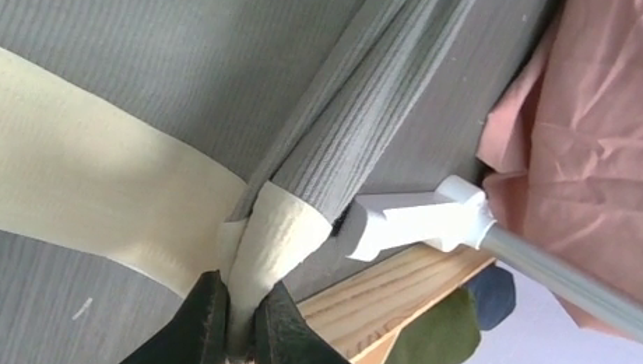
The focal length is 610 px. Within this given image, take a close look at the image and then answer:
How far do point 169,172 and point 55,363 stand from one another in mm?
107

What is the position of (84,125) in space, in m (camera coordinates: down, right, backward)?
(-0.014, -0.057, -0.140)

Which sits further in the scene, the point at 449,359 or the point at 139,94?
the point at 449,359

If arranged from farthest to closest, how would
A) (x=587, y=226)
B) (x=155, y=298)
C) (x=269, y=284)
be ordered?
(x=587, y=226), (x=155, y=298), (x=269, y=284)

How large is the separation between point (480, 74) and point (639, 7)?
10.2 centimetres

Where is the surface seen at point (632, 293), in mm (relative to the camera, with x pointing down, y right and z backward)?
(80, 220, -454)

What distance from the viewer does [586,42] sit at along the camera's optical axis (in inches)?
17.47

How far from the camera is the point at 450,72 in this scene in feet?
1.252

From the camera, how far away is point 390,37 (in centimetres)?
13.6

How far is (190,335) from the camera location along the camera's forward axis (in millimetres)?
96

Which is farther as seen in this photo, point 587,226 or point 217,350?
point 587,226

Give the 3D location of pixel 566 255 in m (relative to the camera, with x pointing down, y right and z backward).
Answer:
(0.057, 0.185, -0.482)

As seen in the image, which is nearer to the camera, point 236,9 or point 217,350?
point 217,350

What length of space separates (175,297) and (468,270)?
0.996 ft

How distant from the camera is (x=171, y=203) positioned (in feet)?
0.488

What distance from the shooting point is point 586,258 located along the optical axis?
472 mm

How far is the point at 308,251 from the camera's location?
5.10 inches

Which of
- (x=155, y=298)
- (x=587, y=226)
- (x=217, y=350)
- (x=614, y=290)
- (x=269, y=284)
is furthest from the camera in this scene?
(x=587, y=226)

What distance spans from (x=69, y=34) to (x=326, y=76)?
0.059 meters

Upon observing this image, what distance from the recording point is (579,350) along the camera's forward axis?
2.101ft

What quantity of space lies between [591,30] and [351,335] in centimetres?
26.7

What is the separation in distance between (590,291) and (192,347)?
1.346 feet

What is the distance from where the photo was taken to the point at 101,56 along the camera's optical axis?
5.46 inches
